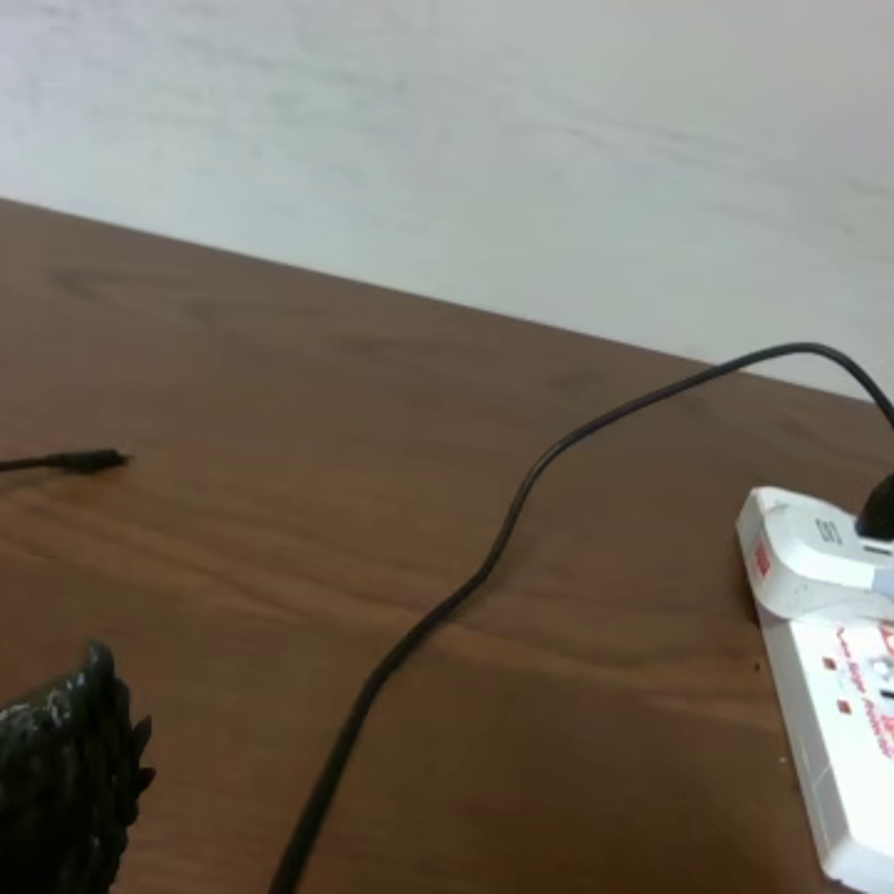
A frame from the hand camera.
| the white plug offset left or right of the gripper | right: 13.3cm |
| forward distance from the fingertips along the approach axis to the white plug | 21.3cm |
